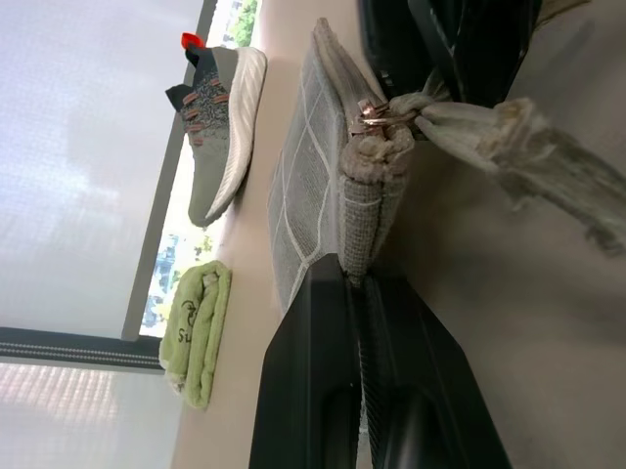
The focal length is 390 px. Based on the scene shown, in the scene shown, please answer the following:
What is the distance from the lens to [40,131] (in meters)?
0.72

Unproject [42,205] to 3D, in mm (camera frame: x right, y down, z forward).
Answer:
(-500, -60, 714)

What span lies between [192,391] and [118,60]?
70.5 cm

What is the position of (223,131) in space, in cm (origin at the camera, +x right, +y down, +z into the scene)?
(-10.4, -12.7, 45.9)

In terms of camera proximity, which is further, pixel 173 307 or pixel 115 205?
pixel 115 205

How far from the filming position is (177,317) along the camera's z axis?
17.52 inches

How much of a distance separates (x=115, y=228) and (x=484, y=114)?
81.1cm

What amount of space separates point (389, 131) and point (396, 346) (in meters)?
0.04

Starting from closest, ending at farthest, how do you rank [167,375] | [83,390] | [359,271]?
1. [359,271]
2. [167,375]
3. [83,390]

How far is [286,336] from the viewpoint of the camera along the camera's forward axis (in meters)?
0.07

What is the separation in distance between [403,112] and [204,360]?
1.315 feet

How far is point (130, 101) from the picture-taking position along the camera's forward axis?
0.79 meters

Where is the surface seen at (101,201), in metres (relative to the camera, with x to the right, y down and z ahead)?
(-0.413, -0.071, 0.757)

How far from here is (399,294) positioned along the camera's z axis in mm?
72

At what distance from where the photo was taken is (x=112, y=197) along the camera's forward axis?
765 millimetres

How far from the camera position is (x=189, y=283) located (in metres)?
0.45

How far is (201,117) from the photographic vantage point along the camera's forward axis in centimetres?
45.5

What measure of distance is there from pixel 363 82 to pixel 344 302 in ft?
0.24

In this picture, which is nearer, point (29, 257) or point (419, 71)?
point (419, 71)

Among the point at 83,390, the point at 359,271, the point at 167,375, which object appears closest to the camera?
the point at 359,271

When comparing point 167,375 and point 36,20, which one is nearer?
point 167,375

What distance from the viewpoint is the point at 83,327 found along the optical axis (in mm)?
707

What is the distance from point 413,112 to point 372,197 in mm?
24
